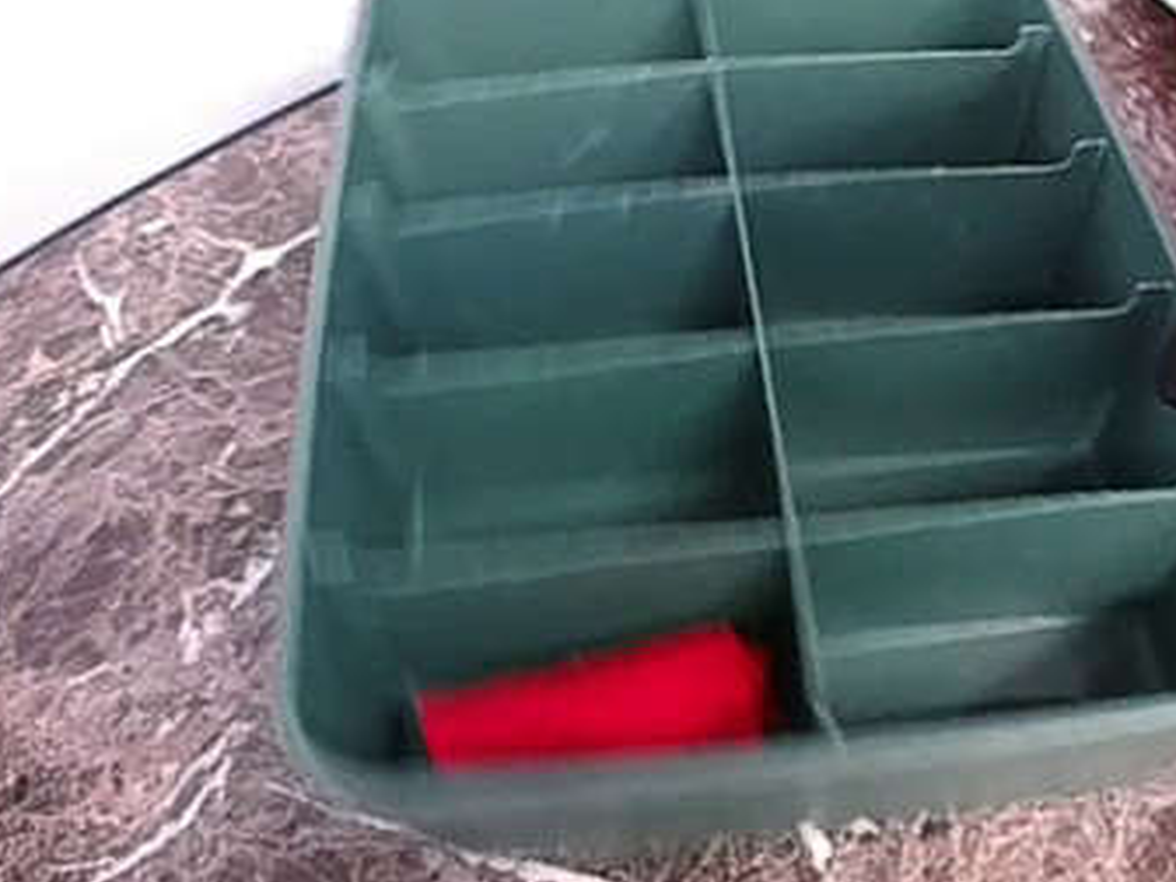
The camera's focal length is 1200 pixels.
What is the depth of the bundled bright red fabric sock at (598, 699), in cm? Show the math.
True size ≈ 8.8 cm
Edges: (422, 718), (766, 681)
Apparent size = √((766 - 422)² + (718 - 681)²) = 346 px
Distance = focal length · true size / apparent size = 1200 · 8.8 / 346 = 30.5 cm
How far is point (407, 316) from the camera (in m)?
0.37
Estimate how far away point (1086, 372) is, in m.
0.34
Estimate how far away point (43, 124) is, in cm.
46.2
